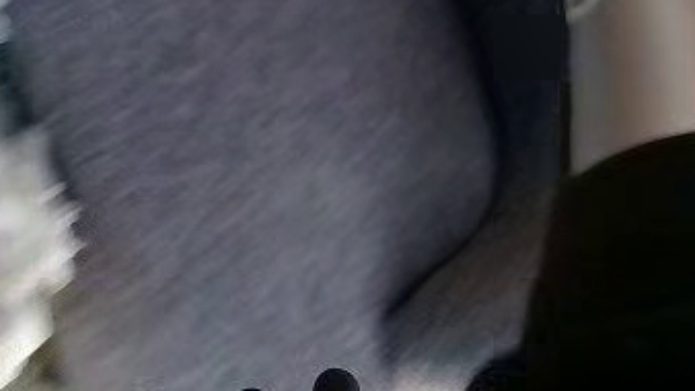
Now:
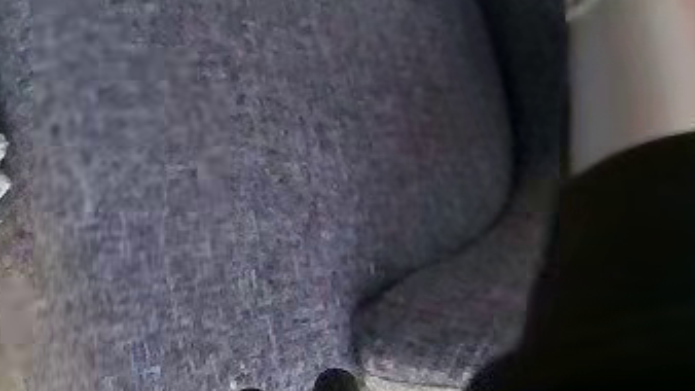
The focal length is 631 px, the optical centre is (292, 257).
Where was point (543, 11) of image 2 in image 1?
[518, 9]
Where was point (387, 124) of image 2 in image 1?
[396, 138]
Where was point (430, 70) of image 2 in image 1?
[424, 80]
